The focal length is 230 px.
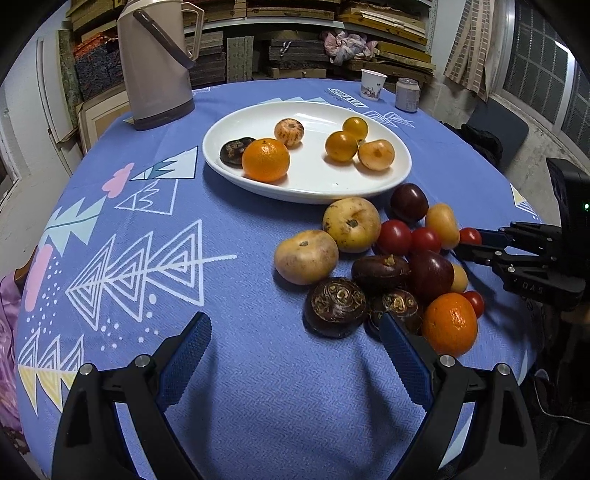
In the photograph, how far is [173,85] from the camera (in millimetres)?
326

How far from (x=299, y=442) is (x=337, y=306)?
90 mm

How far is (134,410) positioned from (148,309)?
0.12 metres

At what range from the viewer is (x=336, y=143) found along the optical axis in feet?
0.77

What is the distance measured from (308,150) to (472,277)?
24.4cm

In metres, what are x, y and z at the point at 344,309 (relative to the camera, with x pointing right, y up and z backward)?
(0.030, -0.035, -0.133)

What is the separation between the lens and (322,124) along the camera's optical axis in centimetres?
32.2

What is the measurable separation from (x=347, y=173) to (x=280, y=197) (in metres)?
0.10

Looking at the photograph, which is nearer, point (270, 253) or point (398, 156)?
point (270, 253)

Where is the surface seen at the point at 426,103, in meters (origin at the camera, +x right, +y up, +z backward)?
(1.063, 1.208, -1.336)

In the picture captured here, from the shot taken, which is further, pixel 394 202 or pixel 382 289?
pixel 394 202

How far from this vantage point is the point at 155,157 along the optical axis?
10.97 inches

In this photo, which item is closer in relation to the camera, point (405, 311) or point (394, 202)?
point (405, 311)

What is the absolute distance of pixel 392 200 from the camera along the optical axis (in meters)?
0.21

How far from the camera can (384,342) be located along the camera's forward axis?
0.11 metres

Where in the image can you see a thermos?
(155, 63)

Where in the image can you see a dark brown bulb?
(396, 305)

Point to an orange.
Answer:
(450,323)

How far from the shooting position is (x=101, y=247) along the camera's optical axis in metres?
0.18

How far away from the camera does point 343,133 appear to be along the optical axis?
234 millimetres
